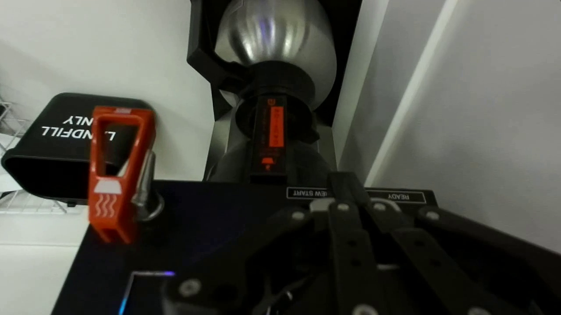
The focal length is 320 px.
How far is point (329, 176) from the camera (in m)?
0.164
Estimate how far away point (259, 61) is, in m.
0.377
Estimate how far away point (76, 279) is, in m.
0.167
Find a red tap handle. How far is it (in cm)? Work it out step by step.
Pixel: (111, 191)
Endpoints: (116, 240), (125, 108)
Size in the image = √((125 − 116)² + (240 − 108)²) = 132 px
Actual size ≈ 6.5 cm
Depth = focal length × actual size / size in the image = 320 × 6.5 / 132 = 15.8 cm
